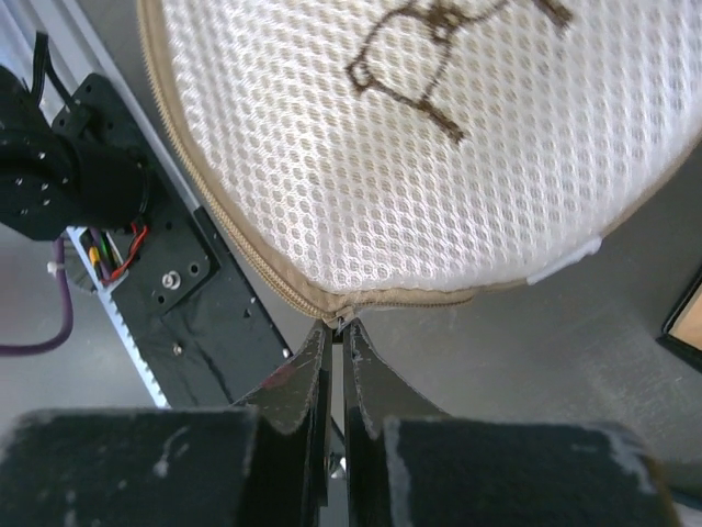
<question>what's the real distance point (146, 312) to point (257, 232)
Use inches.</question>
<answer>10.1 inches.</answer>
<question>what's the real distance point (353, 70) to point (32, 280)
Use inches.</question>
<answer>16.3 inches.</answer>
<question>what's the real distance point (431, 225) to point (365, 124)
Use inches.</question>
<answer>1.3 inches.</answer>
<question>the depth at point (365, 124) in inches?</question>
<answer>4.7 inches.</answer>
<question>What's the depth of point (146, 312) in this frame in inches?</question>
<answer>13.3 inches.</answer>
